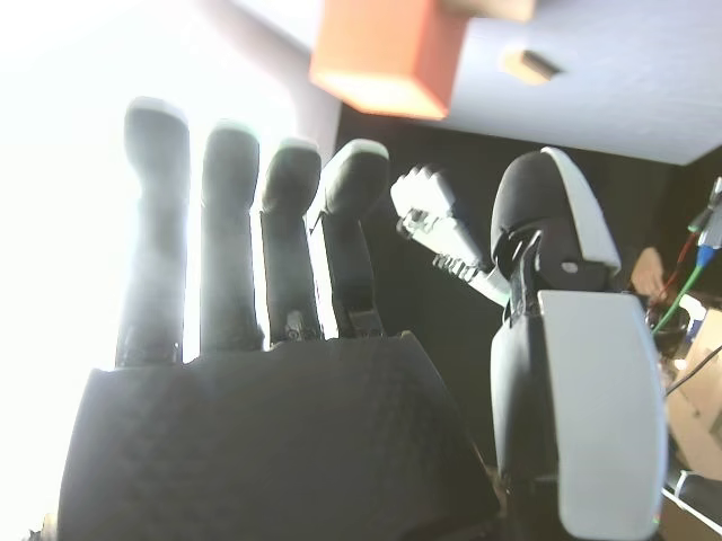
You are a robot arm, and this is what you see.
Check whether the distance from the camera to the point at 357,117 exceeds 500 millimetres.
Yep.
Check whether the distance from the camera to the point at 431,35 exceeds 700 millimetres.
Nope.
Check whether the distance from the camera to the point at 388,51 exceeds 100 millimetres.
Yep.
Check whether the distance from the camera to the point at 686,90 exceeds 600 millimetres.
Nope.
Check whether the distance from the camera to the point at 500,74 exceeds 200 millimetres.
Yep.
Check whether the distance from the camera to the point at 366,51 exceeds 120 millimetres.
Yep.
